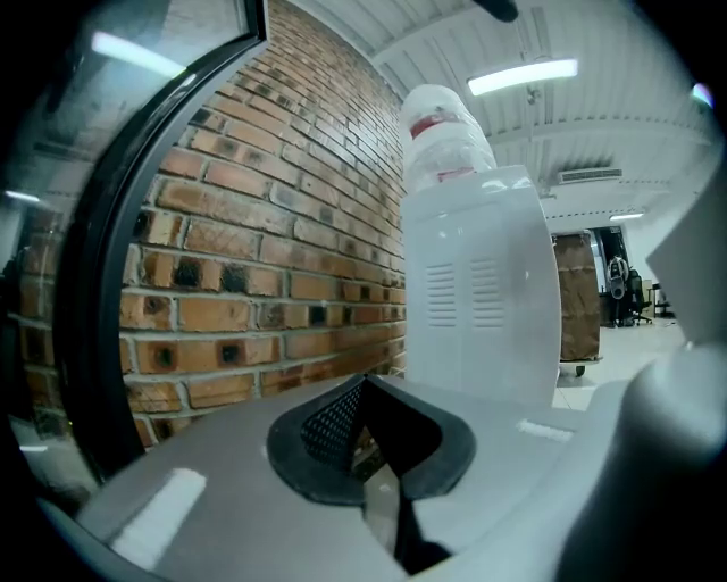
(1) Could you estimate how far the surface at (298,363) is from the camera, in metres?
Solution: 0.310 m
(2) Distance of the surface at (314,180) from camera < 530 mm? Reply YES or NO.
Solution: YES
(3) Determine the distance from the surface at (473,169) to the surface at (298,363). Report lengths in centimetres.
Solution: 53.9 cm
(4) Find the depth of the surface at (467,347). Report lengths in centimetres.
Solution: 25.9 cm
